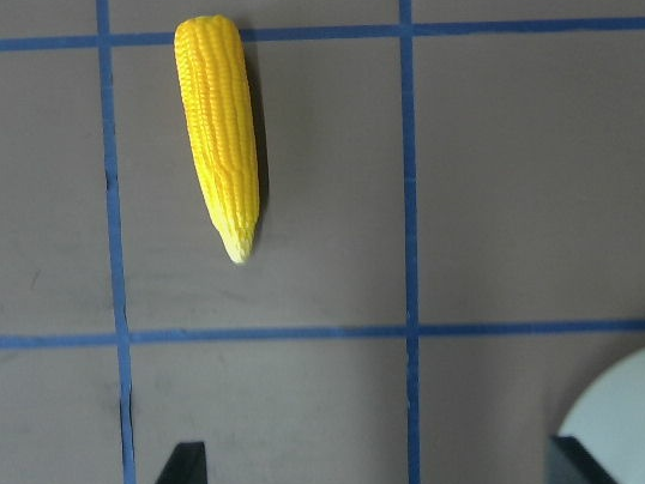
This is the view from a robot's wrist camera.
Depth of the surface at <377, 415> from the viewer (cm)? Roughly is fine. 46
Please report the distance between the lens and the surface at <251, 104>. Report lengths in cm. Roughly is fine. 45
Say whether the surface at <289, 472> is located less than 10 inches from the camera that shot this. No
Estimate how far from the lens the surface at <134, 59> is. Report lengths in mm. 445
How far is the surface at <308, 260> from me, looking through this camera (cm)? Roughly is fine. 45
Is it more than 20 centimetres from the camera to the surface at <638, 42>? Yes
